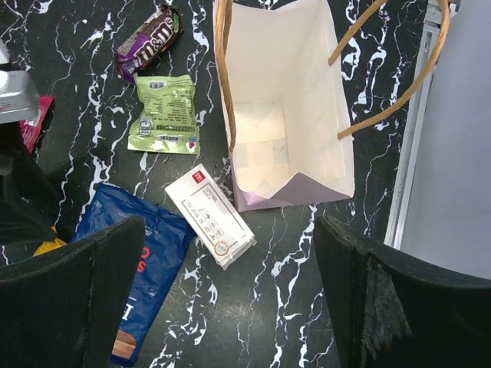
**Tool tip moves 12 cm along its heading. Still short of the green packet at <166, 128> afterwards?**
Yes.

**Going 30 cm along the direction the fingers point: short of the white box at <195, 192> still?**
No.

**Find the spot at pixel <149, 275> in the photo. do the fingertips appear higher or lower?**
Higher.

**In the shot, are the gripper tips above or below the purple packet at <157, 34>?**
Below.

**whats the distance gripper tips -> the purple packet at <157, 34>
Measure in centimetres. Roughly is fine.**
33

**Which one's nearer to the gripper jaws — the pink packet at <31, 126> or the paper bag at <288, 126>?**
paper bag

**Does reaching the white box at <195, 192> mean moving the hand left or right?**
left

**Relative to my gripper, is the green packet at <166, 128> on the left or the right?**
left

